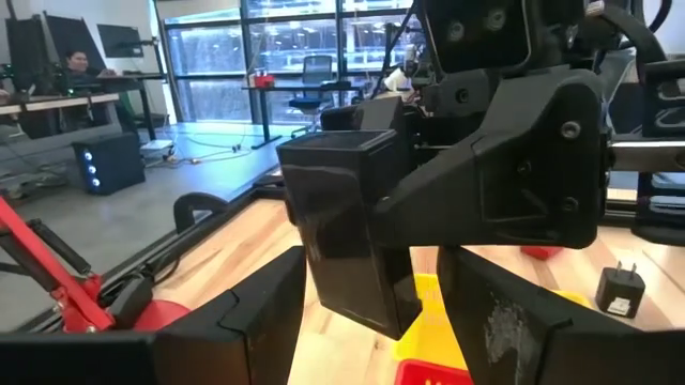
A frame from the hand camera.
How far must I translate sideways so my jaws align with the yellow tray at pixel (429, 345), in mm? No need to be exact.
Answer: 68 millimetres right
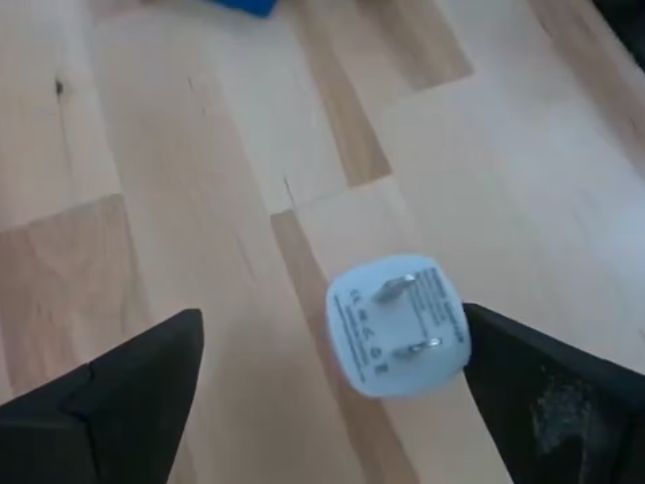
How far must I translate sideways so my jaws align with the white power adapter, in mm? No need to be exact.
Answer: 12 millimetres right
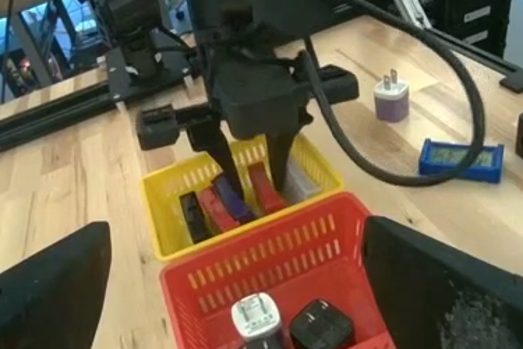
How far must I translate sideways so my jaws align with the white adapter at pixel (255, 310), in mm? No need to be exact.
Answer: 26 millimetres right
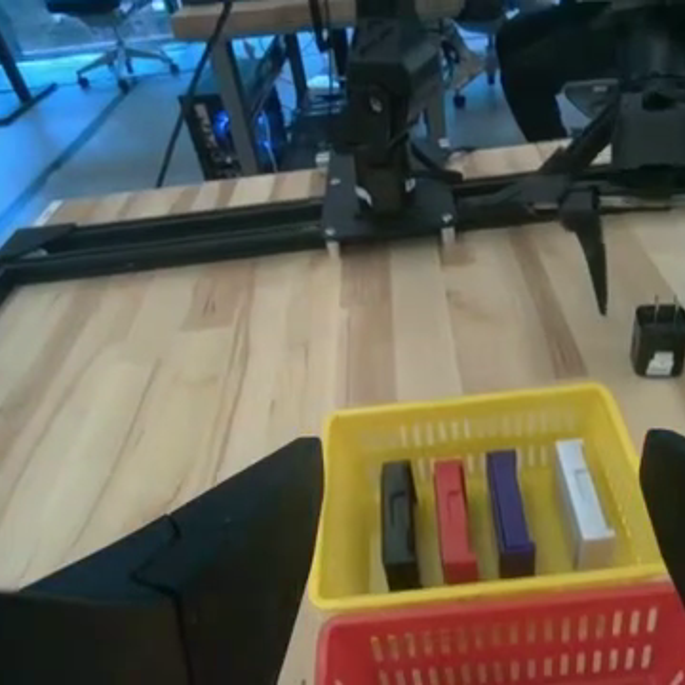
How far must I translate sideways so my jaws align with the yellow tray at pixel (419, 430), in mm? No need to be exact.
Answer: 19 millimetres left
